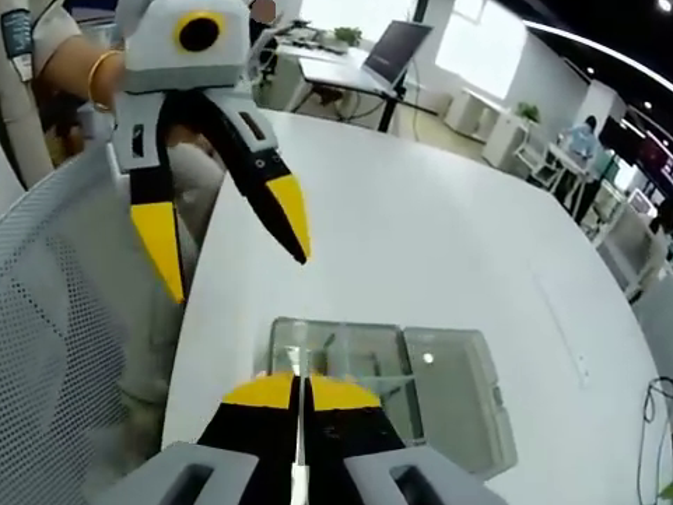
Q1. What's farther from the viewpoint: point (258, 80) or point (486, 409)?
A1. Point (258, 80), it's more distant.

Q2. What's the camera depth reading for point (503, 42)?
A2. That's 3471 millimetres.

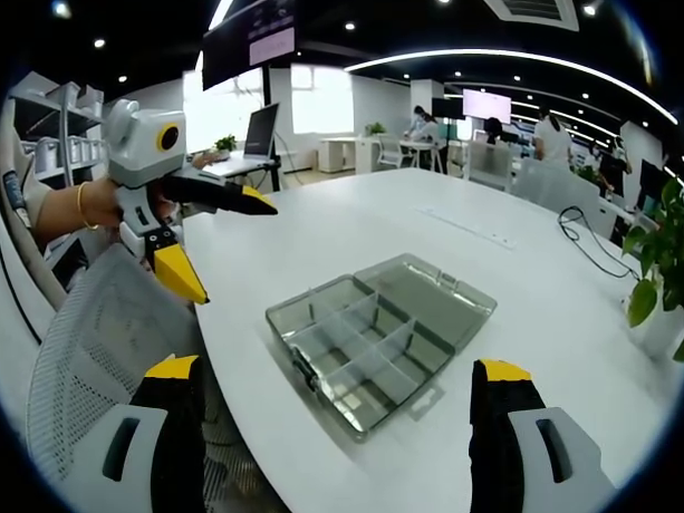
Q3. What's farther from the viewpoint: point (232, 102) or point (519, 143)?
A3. Point (519, 143), it's more distant.

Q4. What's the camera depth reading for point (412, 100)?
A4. That's 4686 millimetres.

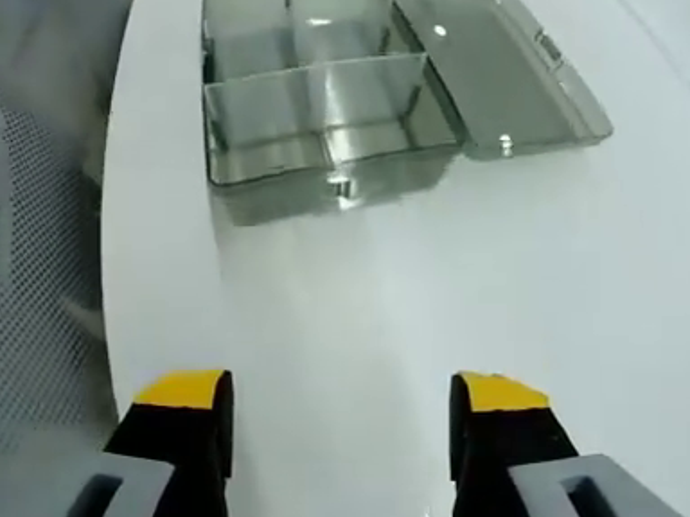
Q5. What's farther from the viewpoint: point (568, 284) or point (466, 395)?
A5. Point (568, 284), it's more distant.

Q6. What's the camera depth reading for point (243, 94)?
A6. That's 163 millimetres.

